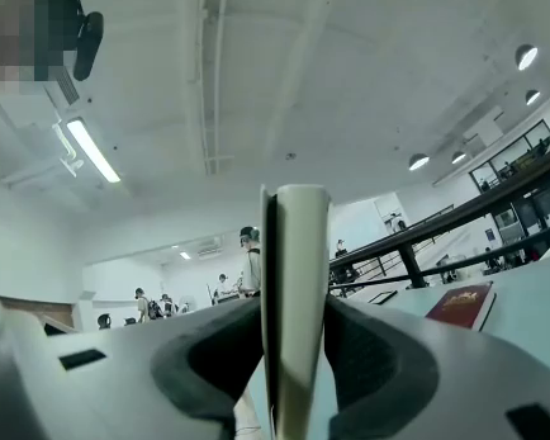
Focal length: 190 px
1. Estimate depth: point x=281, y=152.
around 12.4 feet
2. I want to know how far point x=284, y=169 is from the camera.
around 12.9 feet
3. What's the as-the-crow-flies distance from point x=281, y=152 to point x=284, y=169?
around 1.2 feet
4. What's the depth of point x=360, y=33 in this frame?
around 5.8 feet
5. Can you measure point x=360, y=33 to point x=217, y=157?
around 9.6 feet
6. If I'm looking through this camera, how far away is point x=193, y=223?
around 11.1 feet
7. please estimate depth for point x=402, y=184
around 14.9 feet
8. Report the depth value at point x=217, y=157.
around 10.2 feet
